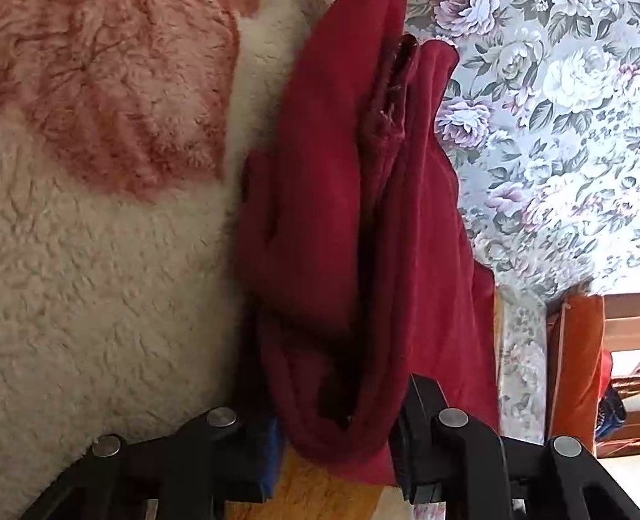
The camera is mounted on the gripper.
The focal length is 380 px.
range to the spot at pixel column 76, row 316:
56 mm
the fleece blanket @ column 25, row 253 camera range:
47 mm
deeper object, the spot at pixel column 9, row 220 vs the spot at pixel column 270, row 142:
The spot at pixel column 270, row 142
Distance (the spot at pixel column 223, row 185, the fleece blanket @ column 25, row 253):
53 mm
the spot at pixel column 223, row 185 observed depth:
92 mm
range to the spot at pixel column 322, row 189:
94 mm
